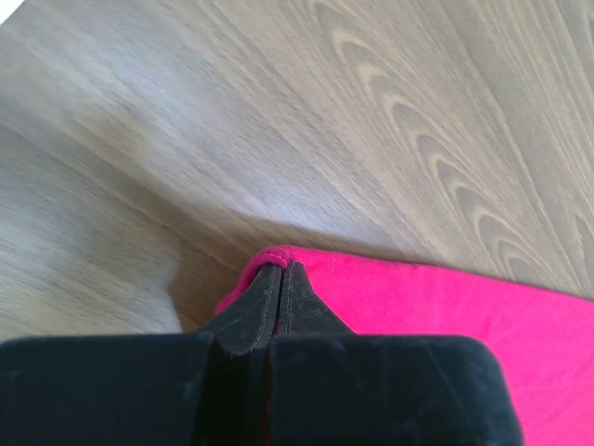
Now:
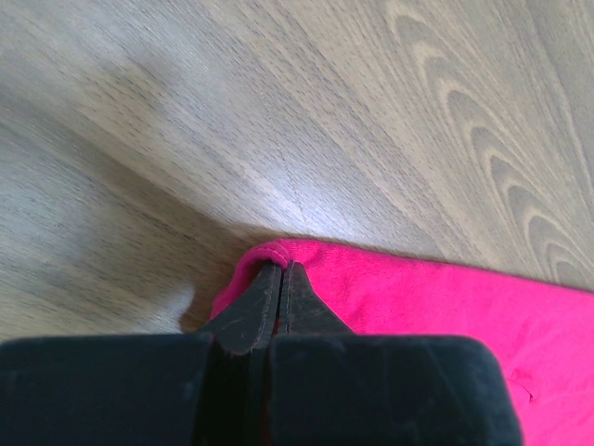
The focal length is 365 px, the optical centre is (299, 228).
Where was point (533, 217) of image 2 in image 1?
[482, 216]
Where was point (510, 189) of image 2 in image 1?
[457, 190]
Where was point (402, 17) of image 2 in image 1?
[347, 43]
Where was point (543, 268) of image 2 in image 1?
[497, 264]
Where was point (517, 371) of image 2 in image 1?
hidden
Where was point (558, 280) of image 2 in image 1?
[513, 275]
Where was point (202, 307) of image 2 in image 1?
[179, 290]
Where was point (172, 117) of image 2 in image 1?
[151, 124]
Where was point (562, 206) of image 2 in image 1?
[509, 207]
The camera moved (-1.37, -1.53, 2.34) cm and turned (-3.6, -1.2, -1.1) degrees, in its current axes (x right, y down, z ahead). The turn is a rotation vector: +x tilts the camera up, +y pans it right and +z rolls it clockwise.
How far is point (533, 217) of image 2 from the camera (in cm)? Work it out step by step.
Match in image 1: (482, 216)
Lens distortion: small
Corrected for the turn = (482, 216) rotated by (3.6, 1.2, 1.1) degrees = (493, 196)
Disparity in x = 493 - 533 = -40 px
Pixels from centre = 493 - 299 = 194 px
Depth = (focal length · move right - pixels from centre · move ahead) / disparity = (365 · (-1.37) - 194 · 2.34) / (-40) = (-500.05 - 453.96) / (-40) = -954.01 / (-40) = 23.9 cm
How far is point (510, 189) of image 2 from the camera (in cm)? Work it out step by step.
Match in image 1: (457, 190)
Lens distortion: small
Corrected for the turn = (457, 190) rotated by (3.6, 1.2, 1.1) degrees = (468, 169)
Disparity in x = 468 - 510 = -42 px
Pixels from centre = 468 - 299 = 169 px
Depth = (focal length · move right - pixels from centre · move ahead) / disparity = (365 · (-1.37) - 169 · 2.34) / (-42) = (-500.05 - 395.46) / (-42) = -895.51 / (-42) = 21.3 cm
